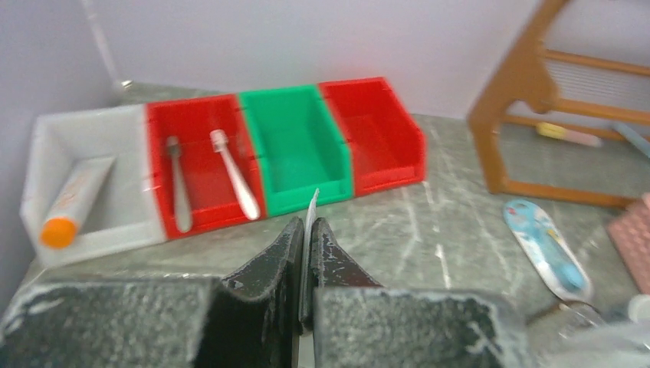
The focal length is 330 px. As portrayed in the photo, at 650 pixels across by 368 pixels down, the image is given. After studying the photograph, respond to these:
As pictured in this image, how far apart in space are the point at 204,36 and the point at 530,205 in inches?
23.06

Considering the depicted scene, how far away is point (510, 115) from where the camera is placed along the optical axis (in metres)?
0.625

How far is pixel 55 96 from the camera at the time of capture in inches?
16.87

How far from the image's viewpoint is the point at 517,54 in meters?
0.506

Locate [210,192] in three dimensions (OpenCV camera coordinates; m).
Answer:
(-0.157, 0.009, 0.457)

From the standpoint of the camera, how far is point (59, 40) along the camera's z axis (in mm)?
432

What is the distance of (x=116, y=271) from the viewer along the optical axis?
380 mm

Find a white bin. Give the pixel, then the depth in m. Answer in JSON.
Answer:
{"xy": [129, 202], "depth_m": 0.430}

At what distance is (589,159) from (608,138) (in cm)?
7.3

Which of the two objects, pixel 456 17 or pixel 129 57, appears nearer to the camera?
pixel 456 17

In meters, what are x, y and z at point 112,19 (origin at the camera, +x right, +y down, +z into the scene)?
(-0.323, -0.254, 0.499)

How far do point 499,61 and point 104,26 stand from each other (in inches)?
24.99

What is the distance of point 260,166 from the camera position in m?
0.402

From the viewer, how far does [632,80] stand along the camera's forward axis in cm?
53.2

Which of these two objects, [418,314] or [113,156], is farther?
[113,156]

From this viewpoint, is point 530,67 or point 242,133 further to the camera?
point 530,67

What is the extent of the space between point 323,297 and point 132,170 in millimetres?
502

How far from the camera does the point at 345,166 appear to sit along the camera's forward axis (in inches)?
17.34
